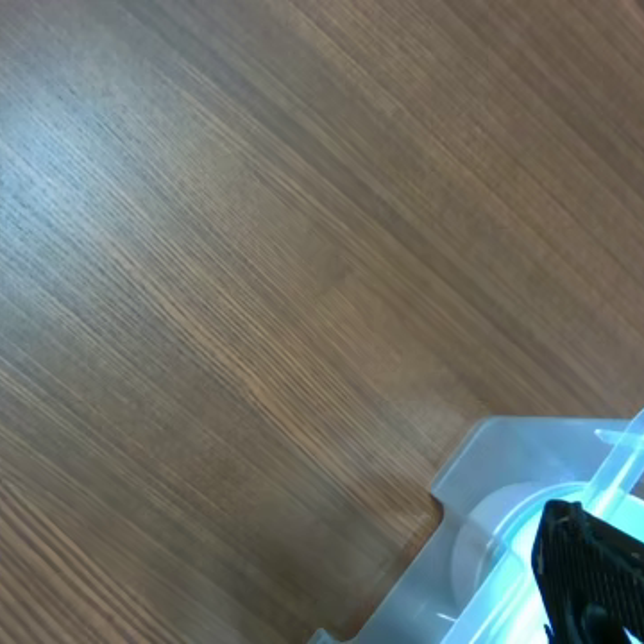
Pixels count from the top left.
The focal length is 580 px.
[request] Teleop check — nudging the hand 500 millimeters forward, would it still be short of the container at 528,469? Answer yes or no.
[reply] No
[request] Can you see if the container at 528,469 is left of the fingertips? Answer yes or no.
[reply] No
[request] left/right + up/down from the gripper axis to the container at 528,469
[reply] 169 millimeters right, then 170 millimeters down
